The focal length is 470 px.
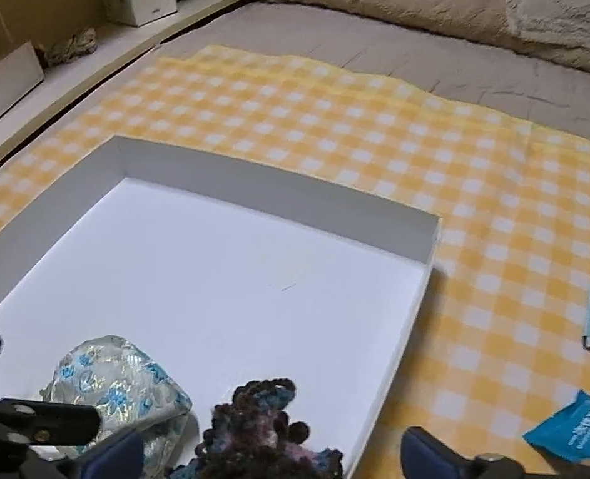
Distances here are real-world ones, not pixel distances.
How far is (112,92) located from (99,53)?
147mm

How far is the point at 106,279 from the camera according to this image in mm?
352

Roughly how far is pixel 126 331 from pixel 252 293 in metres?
0.097

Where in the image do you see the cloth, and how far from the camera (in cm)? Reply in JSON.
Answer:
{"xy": [515, 184], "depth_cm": 43.1}

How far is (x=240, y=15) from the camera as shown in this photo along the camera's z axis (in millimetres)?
825

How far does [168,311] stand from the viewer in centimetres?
32.9

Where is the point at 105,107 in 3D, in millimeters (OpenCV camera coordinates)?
(-247, -183, 567)

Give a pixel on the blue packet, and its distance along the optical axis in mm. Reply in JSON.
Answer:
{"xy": [584, 425], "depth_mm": 221}

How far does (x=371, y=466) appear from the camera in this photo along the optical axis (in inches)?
9.52

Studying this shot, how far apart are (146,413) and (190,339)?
3.51 inches

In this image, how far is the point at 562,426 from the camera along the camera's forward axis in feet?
0.768

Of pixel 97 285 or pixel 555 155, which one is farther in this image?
pixel 555 155

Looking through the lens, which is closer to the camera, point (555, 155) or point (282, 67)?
point (555, 155)

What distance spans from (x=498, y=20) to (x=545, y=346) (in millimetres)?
624

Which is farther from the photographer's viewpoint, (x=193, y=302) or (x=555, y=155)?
(x=555, y=155)

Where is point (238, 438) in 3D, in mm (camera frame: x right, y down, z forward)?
(-25, 87, 189)

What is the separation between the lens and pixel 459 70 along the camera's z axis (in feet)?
2.079

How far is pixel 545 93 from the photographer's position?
58.3cm

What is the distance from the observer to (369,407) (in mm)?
273
